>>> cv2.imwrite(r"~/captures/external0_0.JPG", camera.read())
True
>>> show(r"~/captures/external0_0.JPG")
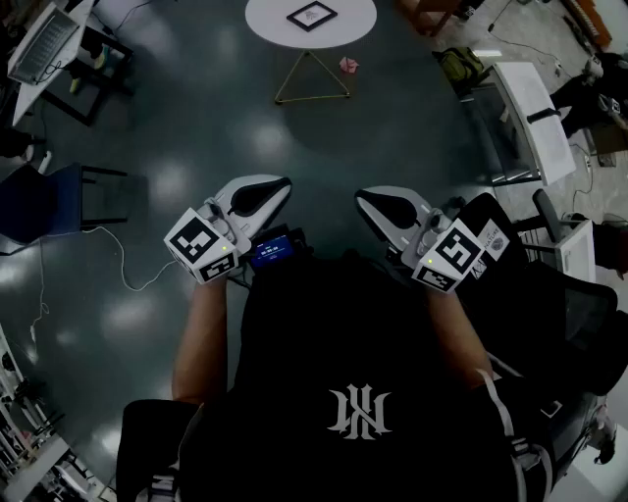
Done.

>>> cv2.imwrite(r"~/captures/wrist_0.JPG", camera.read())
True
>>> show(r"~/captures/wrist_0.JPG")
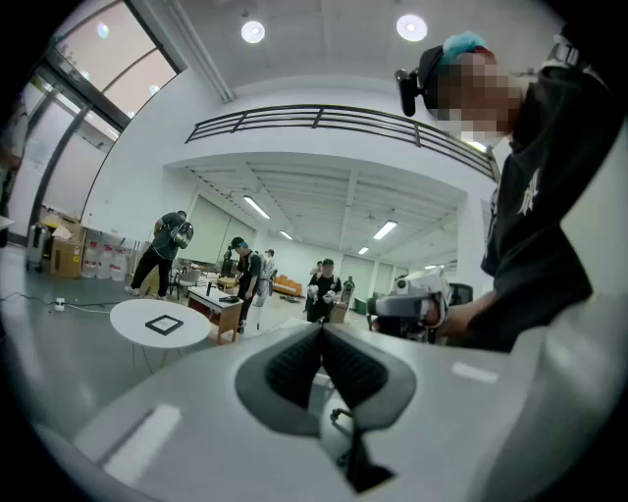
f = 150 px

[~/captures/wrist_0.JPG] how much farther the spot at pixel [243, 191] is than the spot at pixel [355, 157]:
6.3 ft.
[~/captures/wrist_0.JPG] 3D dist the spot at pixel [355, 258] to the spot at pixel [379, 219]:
10.1 ft.
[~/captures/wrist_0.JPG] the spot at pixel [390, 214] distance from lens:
9.4 ft.
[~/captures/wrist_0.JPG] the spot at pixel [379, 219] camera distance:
10.8 ft.
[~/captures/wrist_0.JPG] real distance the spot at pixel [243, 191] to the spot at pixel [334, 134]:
9.2 ft.
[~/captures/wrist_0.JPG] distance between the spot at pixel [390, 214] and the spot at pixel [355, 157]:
5.9 ft.
